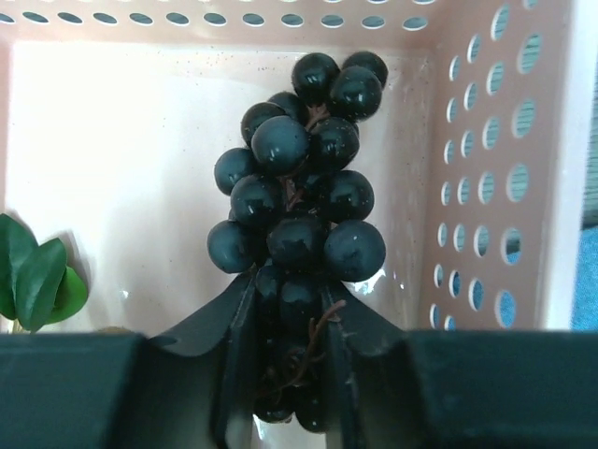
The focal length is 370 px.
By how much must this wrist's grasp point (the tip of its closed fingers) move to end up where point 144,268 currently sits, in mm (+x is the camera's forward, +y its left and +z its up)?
(14, 65, 0)

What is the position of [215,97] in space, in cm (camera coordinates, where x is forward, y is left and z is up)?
(15.7, 3.4, 5.6)

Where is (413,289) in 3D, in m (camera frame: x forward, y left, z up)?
(0.145, -0.047, -0.024)

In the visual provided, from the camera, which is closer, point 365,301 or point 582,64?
point 582,64

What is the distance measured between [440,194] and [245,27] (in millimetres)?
94

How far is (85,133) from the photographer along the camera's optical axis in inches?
6.42

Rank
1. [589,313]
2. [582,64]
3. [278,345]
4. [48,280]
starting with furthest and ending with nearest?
[48,280] > [589,313] > [278,345] > [582,64]

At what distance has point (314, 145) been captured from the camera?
0.12m

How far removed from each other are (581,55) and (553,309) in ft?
0.15

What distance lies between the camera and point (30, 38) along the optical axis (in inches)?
6.26

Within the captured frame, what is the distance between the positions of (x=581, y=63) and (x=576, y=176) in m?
0.02

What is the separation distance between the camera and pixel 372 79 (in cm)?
12.0

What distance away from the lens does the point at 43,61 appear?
16.2cm

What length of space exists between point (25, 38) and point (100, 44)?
0.03 meters

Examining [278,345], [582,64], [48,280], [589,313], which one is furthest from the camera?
[48,280]

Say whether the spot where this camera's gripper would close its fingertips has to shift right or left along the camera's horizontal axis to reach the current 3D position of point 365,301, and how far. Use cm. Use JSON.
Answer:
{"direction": "right", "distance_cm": 3.2}

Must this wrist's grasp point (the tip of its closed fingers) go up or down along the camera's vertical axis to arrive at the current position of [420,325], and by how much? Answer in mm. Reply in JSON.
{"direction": "down", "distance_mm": 19}

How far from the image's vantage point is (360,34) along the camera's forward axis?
0.439 feet

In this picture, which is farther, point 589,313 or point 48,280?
point 48,280

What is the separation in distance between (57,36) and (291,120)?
11.7 centimetres

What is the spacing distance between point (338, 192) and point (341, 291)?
3.2 centimetres

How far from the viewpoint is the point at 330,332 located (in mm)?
90

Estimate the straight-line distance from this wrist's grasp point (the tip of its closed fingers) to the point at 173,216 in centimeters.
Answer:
5.7

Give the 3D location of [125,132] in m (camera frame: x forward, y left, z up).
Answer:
(0.161, 0.074, 0.043)

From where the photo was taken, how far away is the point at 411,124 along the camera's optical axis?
0.15 metres

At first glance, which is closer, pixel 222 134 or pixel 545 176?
pixel 545 176

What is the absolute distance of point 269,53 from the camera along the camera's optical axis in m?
0.15
